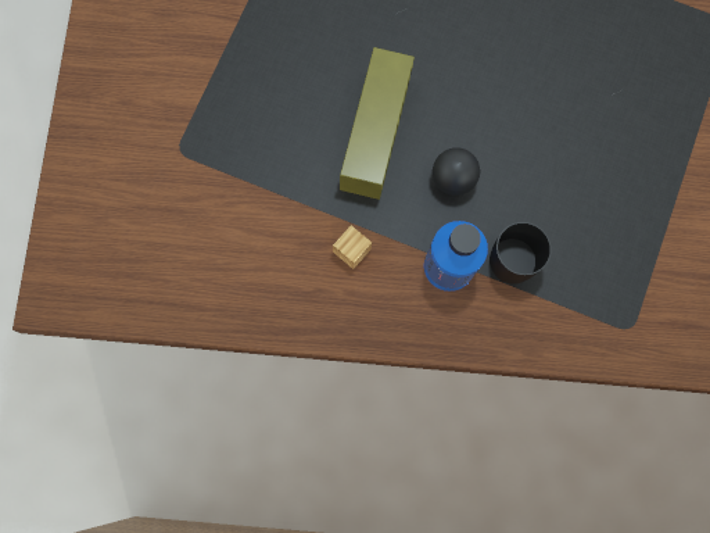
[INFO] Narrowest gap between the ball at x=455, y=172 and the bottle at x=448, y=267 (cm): 4.8 cm
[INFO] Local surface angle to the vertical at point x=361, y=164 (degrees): 90 deg
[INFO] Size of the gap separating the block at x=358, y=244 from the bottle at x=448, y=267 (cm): 6.1 cm
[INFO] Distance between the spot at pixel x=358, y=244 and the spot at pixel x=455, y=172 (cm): 13.2 cm
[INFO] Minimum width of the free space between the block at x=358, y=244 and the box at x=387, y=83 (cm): 4.6 cm
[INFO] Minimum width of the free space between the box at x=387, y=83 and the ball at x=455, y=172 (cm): 5.0 cm
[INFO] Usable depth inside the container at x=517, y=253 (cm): 5.5 cm
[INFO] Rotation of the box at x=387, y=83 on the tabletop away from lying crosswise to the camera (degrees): 76 deg
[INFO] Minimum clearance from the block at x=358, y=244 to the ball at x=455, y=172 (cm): 10.0 cm
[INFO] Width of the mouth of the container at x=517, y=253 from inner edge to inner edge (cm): 5.6 cm
